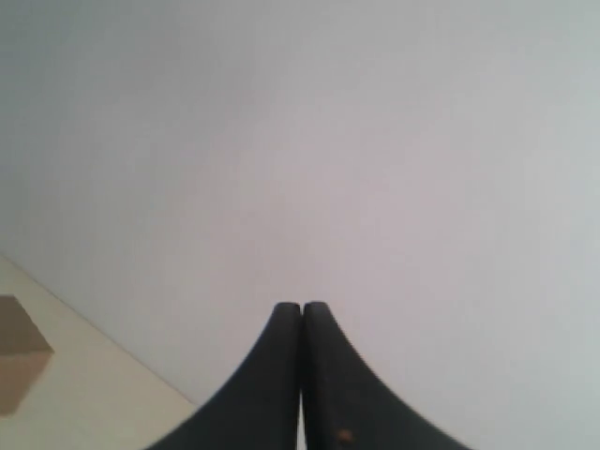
The spot at (52,142) lies at roughly 92.1 cm from the camera.
Between the spot at (277,364) and the spot at (87,328), the one that comes first in depth is the spot at (277,364).
Between the spot at (87,328) and the spot at (429,188), the distance is 69.6 cm.
The distance between the camera and the spot at (114,71) comes out to 87.2 cm.
